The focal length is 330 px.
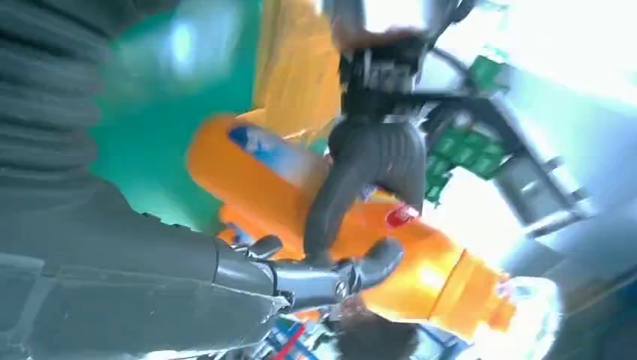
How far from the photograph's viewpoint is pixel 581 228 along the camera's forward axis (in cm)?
307.5

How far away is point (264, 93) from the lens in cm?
56.9

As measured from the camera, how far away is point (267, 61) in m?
0.532

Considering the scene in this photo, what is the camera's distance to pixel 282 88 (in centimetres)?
58.4

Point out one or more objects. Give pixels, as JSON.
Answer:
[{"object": "bottle", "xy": [429, 262]}]
